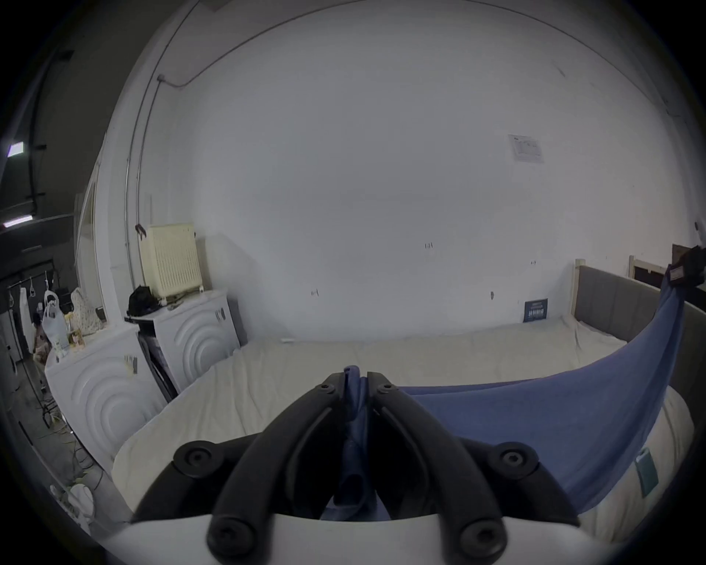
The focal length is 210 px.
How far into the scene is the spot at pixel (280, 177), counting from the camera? 108.5 centimetres.
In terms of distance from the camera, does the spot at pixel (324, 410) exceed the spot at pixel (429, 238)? No.
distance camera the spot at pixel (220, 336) 109.7 centimetres.
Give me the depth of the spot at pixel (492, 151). 79.3 centimetres.
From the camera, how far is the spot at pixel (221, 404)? 60.5 centimetres.
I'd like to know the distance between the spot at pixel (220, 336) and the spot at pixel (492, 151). 187.3 centimetres.
